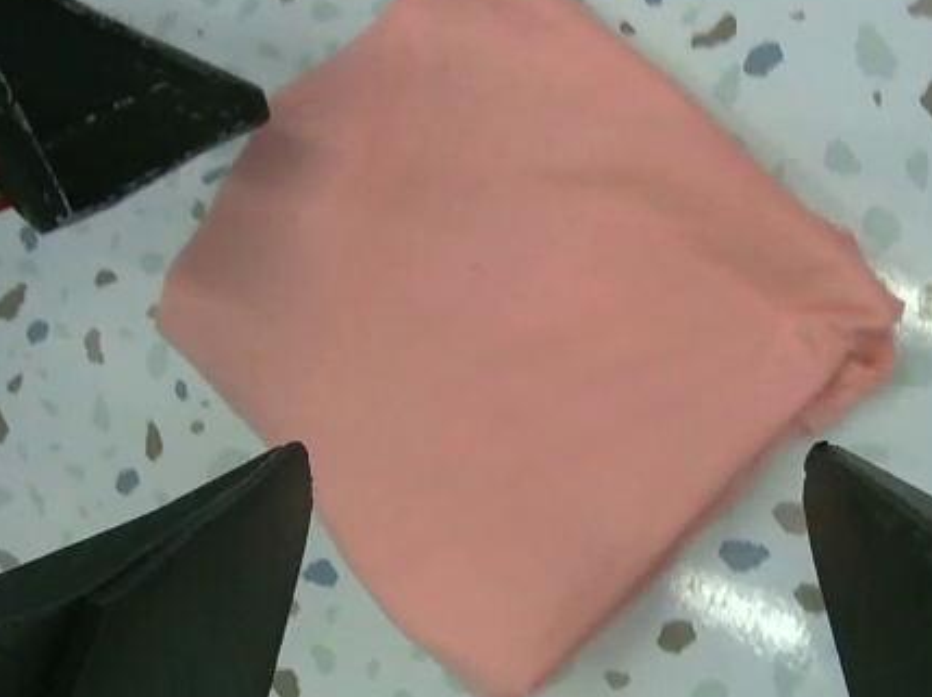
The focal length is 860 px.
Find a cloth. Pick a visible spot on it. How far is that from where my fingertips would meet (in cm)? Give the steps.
Where the fingertips would meet: at (554, 466), depth ≈ 14.9 cm
Cloth: at (489, 272), depth ≈ 34.9 cm
Forward = object depth - fingertip depth = 34.9 - 14.9 = 20.0 cm
Right of the fingertips ≈ -2.8 cm
Down from the fingertips ≈ -5.5 cm
Total distance = √(forward² + right² + down²) = √(20.0² + (-2.8)² + (-5.5)²) = 20.9 cm
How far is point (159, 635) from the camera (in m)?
0.094
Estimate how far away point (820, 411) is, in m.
0.312
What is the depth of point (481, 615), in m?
0.341
